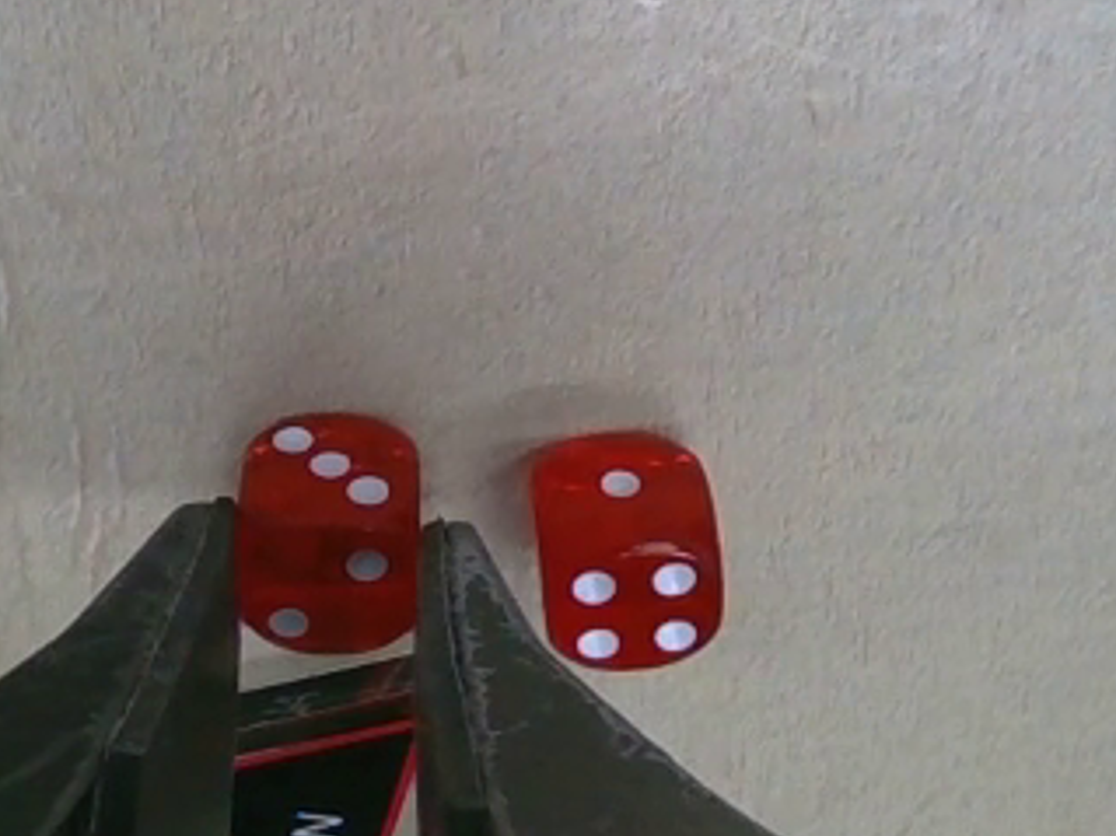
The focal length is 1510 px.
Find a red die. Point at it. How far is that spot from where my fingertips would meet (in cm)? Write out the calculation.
Where the fingertips would meet: at (332, 544), depth ≈ 14.8 cm
Red die: at (620, 480), depth ≈ 15.2 cm
Ahead = object depth - fingertip depth = 15.2 - 14.8 = 0.4 cm
Right of the fingertips ≈ 2.9 cm
Down from the fingertips ≈ -0.6 cm
Straight-line distance = sqrt(ahead^2 + right^2 + down^2) = sqrt(0.4^2 + 2.9^2 + (-0.6)^2) = 3.0 cm
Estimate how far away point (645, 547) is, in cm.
14.7
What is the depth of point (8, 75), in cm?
13.3
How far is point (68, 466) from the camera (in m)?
0.158
